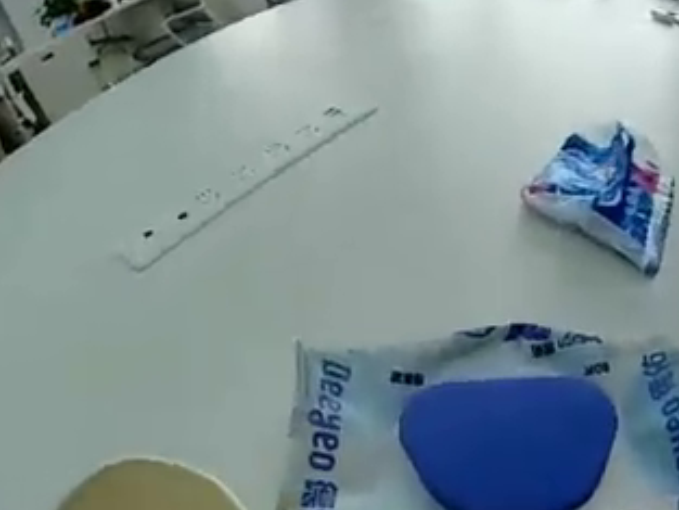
Which is further into the scene, the tabletop at (87, 346) or the white power strip at (250, 183)?
I think the white power strip.
For this image, determine the depth of the flat pale-blue packet at (510, 450).
I'd estimate 184 millimetres.
How far away from the viewer does the crumpled blue-and-white pouch at (608, 194) sit?
Close to 282 millimetres.
Depth to the surface at (248, 491), please.
The surface at (248, 491) sits about 199 millimetres away.
Checking: how far is the surface at (339, 74) from my camera right now?
It's 556 millimetres away.
What's the distance between the crumpled blue-and-white pouch at (608, 194) and the tabletop at (87, 346)?
Straight line: 387 millimetres.
Identify the one closer to the camera: the surface at (398, 137) or the surface at (406, 79).
The surface at (398, 137) is the nearer one.
